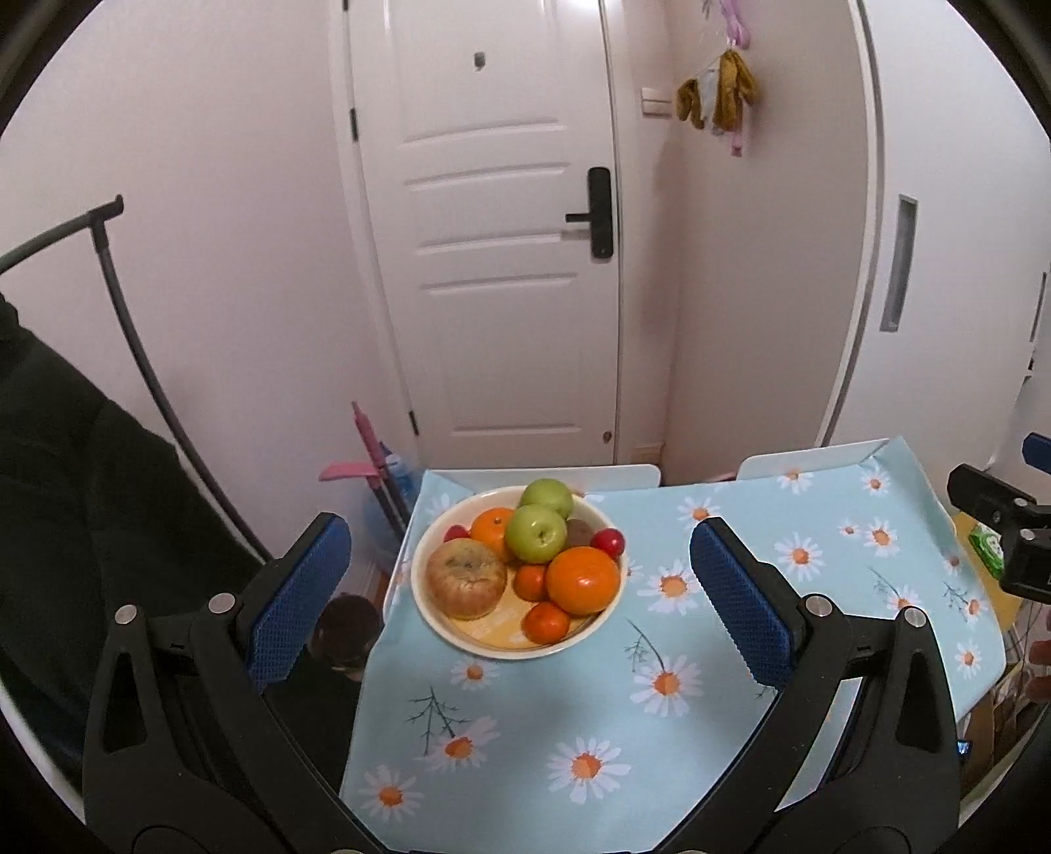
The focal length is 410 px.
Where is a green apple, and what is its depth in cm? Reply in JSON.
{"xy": [534, 535], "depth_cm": 32.4}
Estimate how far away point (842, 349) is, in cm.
42.1
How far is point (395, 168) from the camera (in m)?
1.009
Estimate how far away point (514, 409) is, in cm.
144.8
